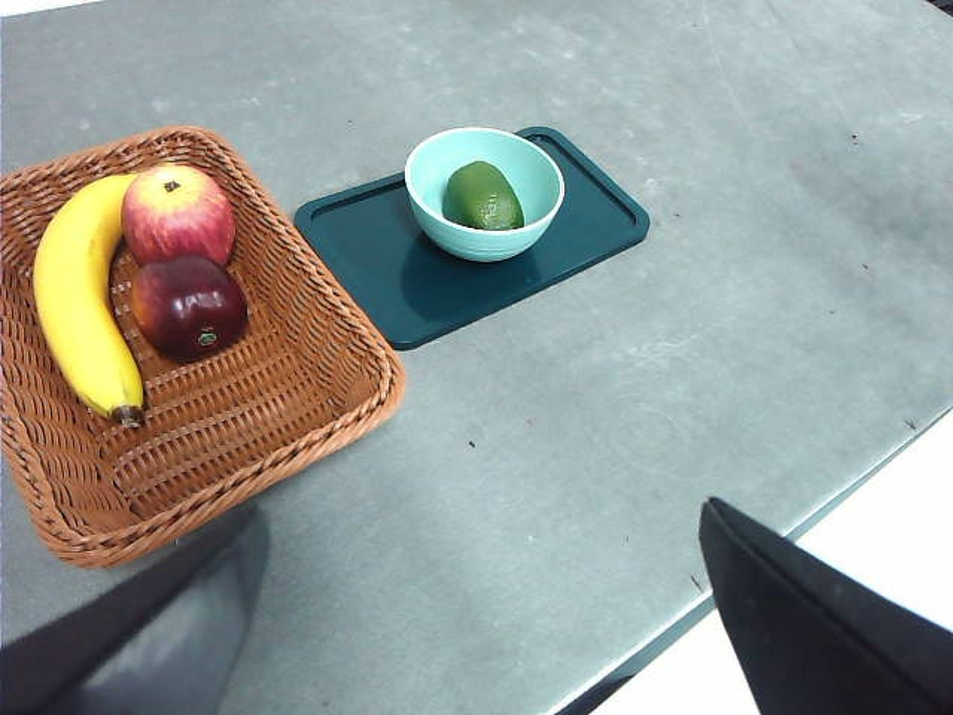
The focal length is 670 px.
Input: will need to grip the avocado, how wide is it
(Unit: millimeters) Number only.
Output: 55
Input: From the dark purple plum-like fruit at (x=188, y=306), how far is the banana at (x=75, y=291)? (Unit: millimeters) Number only.
Output: 72
Input: Could you check which is nearer to the camera, the avocado or the banana?
Output: banana
